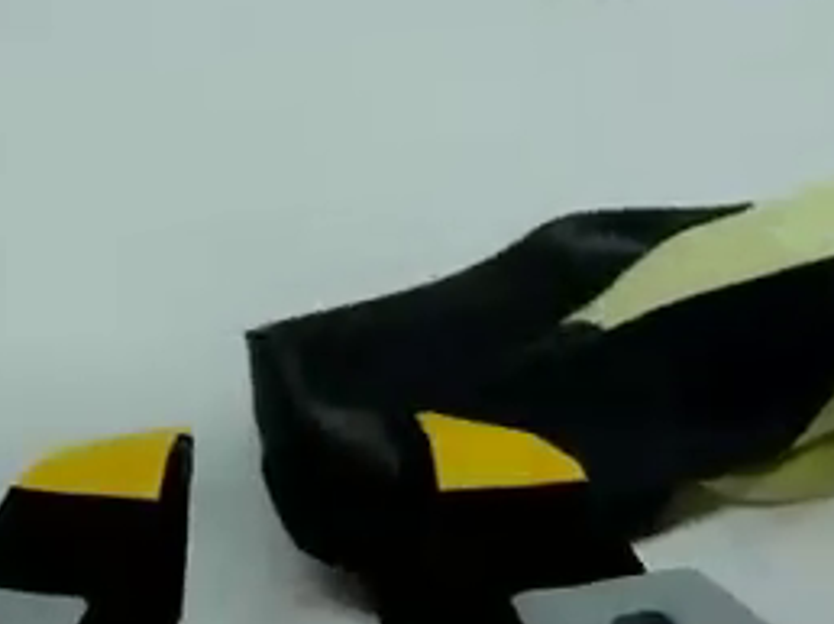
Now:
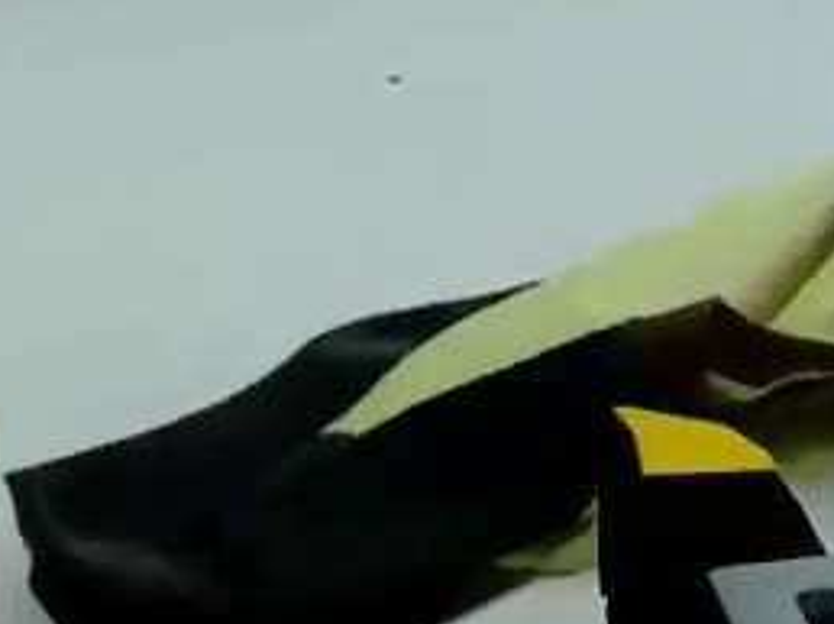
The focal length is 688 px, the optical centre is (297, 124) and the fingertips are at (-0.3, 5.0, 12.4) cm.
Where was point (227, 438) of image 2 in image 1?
[467, 310]
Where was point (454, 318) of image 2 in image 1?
[683, 225]
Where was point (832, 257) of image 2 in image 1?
out of view
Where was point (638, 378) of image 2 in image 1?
out of view
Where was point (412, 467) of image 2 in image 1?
[647, 372]
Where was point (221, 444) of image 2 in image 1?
[461, 316]
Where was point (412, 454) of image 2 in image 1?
[652, 357]
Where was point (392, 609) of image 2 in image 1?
[601, 519]
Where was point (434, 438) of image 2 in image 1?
[671, 344]
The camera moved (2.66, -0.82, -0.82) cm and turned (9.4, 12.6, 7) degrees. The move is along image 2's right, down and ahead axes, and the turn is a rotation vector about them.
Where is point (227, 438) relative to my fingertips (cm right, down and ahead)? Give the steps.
Same point in image 1: (467, 310)
Lens distortion: too large to triangulate
Estimated depth ≈ 20.4 cm
Right of the camera ≈ -2.2 cm
Down from the camera ≈ 10.1 cm
From the fingertips = (right, down, depth) − fingertips = (-2.2, 10.1, 20.4) − (-0.3, 5.0, 12.4) = (-1.9, 5.1, 8.0) cm
Between the fingers? no
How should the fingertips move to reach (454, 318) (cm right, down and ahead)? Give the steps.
Same point in image 1: (683, 225)
Lens distortion: too large to triangulate
Estimated depth ≈ 25.0 cm
Right of the camera ≈ 6.0 cm
Down from the camera ≈ 7.4 cm
From the fingertips = (right, down, depth) − fingertips = (6.0, 7.4, 25.0) − (-0.3, 5.0, 12.4) = (6.3, 2.4, 12.6) cm
Between the fingers? no
